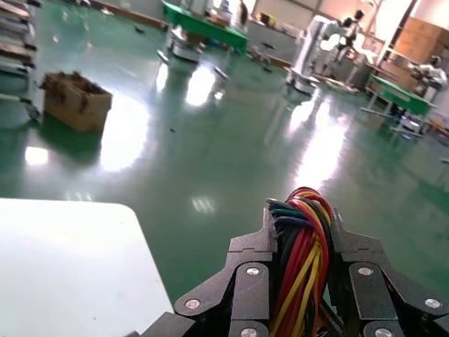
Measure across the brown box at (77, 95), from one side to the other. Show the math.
Physical size ≈ 36.0 cm
Opposite edges: (63, 121), (87, 79)
Apparent size = √((87 − 63)² + (121 − 79)²) = 48 px
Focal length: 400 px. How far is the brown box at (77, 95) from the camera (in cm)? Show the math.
Depth = focal length × physical size / apparent size = 400 × 36.0 / 48 = 300.0 cm
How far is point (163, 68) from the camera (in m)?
5.086
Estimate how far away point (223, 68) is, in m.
6.328
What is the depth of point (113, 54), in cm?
472.0
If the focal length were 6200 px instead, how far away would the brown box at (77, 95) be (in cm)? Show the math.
Depth = focal length × physical size / apparent size = 6200 × 36.0 / 48 = 4650.0 cm
